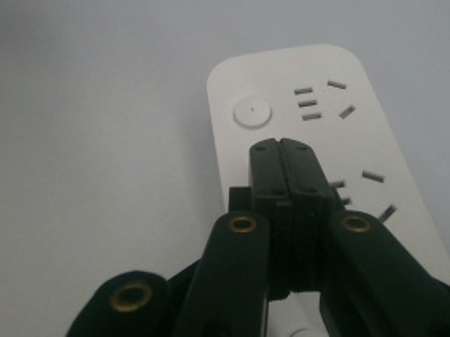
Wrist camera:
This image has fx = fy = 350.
[INFO] the long white plastic power strip at (x=294, y=94) camera depth: 14 cm
[INFO] distance camera to the round button at (x=252, y=108): 14 cm
[INFO] the round button at (x=252, y=108)–the long white plastic power strip at (x=294, y=94) distance: 2 cm
